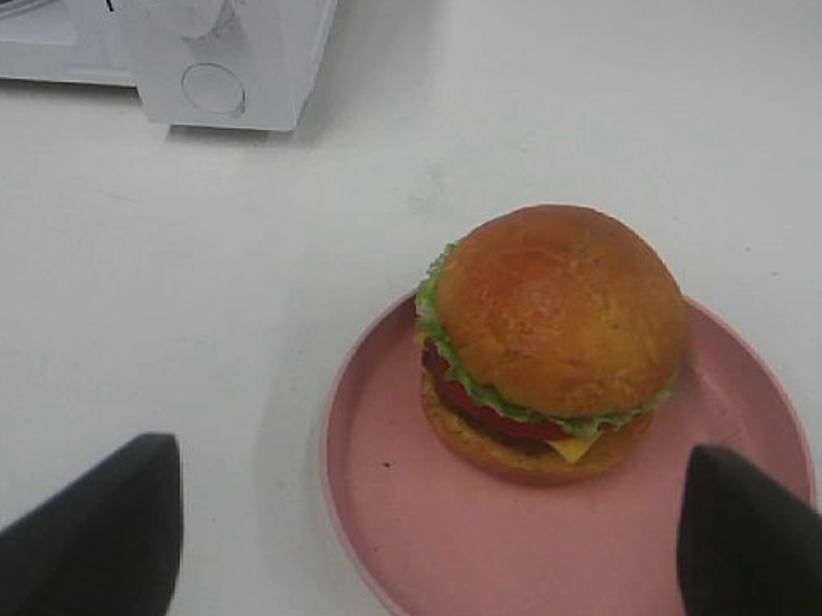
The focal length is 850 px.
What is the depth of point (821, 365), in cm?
42.3
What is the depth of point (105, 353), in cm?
42.3
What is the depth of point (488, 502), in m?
0.368
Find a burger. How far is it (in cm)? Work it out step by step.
Position in the image: (552, 343)
Opposite edges: (544, 208), (562, 483)
Apparent size = √((562 − 544)² + (483 − 208)²) = 276 px
Physical size ≈ 11.7 cm
Distance = focal length × physical size / apparent size = 850 × 11.7 / 276 = 36.0 cm
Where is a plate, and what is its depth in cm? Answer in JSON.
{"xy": [560, 584], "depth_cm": 34.5}
